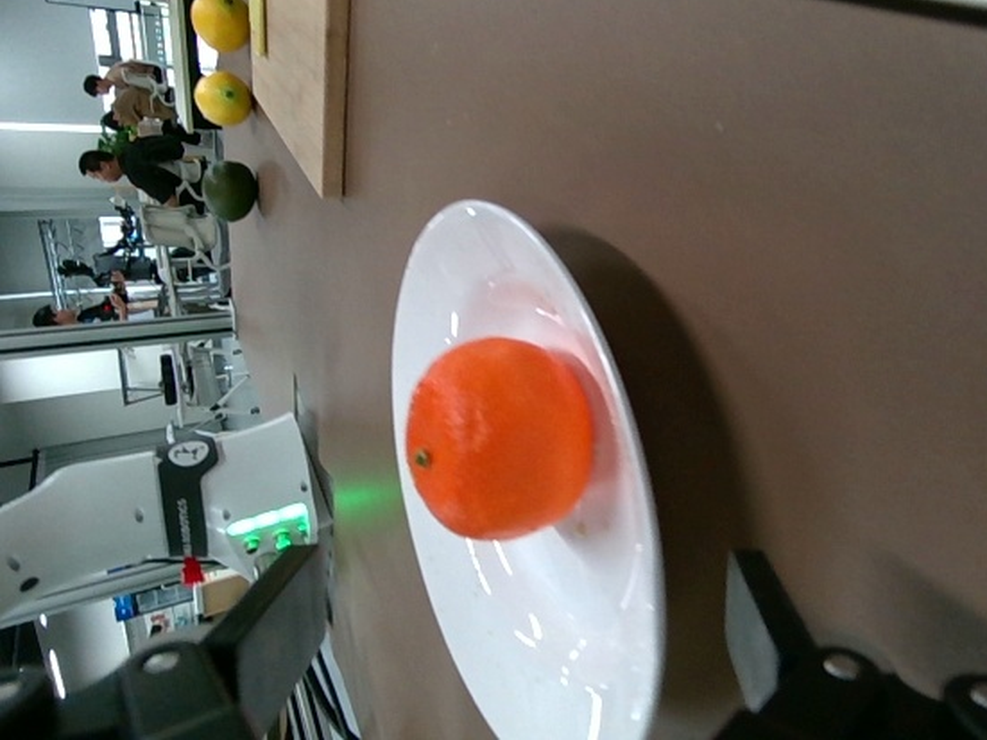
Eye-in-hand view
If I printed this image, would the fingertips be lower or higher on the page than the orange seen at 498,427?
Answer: The fingertips are lower in the image.
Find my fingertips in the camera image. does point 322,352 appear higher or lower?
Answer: In the camera image, point 322,352 appears higher than the fingertips.
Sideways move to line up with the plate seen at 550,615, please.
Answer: Close to 0.001 metres to the right.
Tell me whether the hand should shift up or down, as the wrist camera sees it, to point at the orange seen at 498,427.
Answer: Move the hand up.
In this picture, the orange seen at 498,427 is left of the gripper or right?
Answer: Left!
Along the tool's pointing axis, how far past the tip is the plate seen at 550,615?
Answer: Around 0.110 metres forward.
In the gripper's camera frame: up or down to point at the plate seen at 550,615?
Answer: That's a move down.
